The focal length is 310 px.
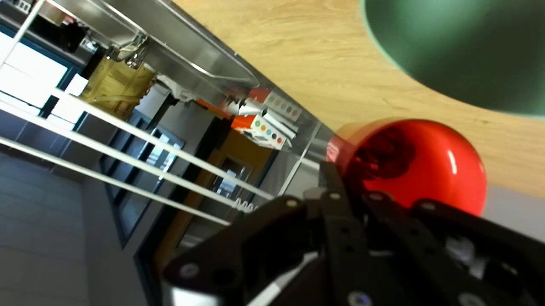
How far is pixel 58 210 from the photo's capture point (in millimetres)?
3153

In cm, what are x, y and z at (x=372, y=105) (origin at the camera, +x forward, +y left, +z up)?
(50.9, -15.9, 8.0)

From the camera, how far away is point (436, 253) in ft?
0.288

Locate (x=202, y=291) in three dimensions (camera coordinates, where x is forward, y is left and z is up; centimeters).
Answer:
(8.3, 1.9, -3.6)

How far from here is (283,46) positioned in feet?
1.527

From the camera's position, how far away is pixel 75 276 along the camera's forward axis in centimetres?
245.9

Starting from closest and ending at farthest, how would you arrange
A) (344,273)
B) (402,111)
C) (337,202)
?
(344,273) → (337,202) → (402,111)

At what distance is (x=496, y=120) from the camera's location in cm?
36.9

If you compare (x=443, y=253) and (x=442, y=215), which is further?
(x=442, y=215)

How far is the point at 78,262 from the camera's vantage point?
8.594 ft

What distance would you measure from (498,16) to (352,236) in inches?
8.74

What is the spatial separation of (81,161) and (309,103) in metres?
3.444

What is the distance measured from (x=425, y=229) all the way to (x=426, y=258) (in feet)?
0.049

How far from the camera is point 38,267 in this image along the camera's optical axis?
2.338 meters

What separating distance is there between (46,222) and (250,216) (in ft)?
11.564

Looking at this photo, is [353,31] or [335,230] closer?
[335,230]

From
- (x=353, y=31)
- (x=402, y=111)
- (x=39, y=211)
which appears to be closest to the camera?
(x=353, y=31)

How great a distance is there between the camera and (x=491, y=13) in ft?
0.733

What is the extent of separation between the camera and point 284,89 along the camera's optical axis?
66.9 centimetres

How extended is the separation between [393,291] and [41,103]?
176.29 inches

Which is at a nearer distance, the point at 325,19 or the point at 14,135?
the point at 325,19

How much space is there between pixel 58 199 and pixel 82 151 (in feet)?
1.863

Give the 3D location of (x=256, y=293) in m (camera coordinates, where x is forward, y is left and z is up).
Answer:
(0.100, 0.006, -0.045)
